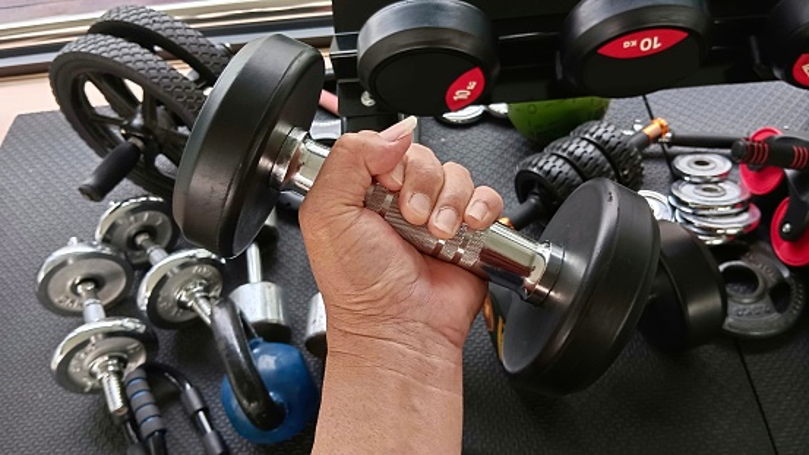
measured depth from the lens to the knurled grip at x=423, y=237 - 72 cm
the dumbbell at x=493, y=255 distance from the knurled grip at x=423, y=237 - 5 cm
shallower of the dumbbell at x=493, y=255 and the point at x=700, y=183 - the dumbbell at x=493, y=255
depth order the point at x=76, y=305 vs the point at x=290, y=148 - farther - the point at x=76, y=305
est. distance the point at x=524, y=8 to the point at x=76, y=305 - 45 cm
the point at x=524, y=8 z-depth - 88 cm
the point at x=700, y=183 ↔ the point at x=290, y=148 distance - 48 cm
